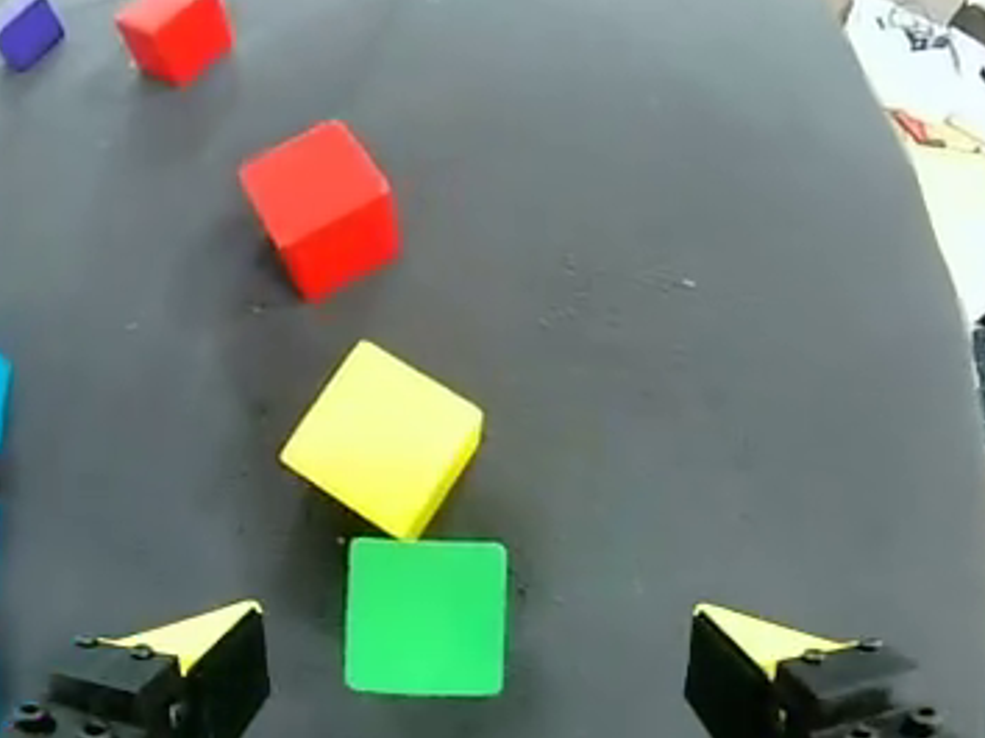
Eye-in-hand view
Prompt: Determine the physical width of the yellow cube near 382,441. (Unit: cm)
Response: I'd put it at 3.2 centimeters.

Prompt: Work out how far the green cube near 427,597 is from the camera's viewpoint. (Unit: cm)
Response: Approximately 10.6 centimeters.

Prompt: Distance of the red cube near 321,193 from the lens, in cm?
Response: Depth: 13.0 centimeters.

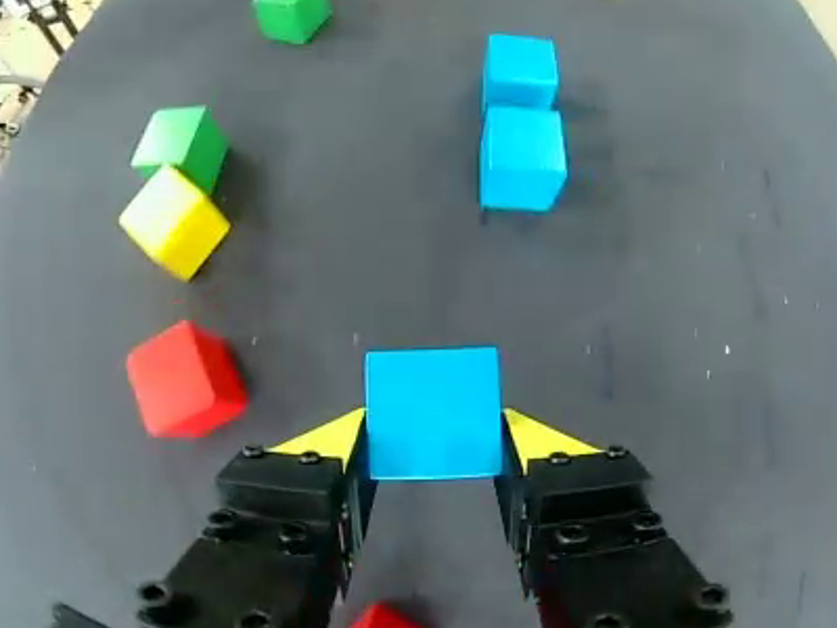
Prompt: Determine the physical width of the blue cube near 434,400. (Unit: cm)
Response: I'd put it at 3.1 centimeters.

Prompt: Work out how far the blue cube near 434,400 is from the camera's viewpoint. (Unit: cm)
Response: Approximately 9.9 centimeters.

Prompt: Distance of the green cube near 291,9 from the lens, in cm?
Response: Depth: 19.7 centimeters.

